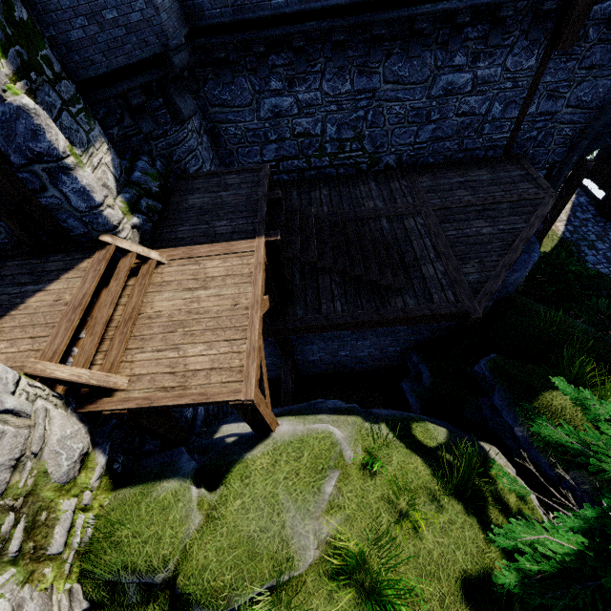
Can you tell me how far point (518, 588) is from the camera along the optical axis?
3.22 m

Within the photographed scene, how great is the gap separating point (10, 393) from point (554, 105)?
14189mm

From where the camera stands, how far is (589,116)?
9570 millimetres

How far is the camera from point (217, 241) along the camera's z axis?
6078mm

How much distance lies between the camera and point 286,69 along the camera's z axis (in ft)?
27.1

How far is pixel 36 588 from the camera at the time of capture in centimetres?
312

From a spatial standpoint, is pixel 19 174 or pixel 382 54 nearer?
pixel 19 174

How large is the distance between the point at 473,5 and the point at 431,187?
4168mm

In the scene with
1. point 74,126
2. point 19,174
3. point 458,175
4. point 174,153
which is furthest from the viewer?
point 458,175

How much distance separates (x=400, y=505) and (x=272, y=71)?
10.3 meters

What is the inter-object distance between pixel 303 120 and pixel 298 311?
20.0 feet

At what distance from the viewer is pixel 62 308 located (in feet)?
15.3

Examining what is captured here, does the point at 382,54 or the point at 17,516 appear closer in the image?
the point at 17,516

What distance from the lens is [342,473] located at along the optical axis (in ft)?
16.3

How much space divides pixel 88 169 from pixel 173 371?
3566 millimetres

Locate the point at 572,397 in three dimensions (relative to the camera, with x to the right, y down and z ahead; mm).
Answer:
(3716, 1283, 4254)

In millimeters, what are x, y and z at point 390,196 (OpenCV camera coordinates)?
(2714, -3472, 9703)

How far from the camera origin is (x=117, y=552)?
11.6 feet

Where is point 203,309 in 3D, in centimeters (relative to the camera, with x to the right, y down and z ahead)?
(-167, 7, 503)

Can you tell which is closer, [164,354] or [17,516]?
[17,516]

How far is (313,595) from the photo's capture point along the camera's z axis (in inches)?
142

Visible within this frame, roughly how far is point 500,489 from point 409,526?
1.67 m

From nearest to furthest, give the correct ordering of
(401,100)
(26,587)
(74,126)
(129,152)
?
(26,587) → (74,126) → (129,152) → (401,100)
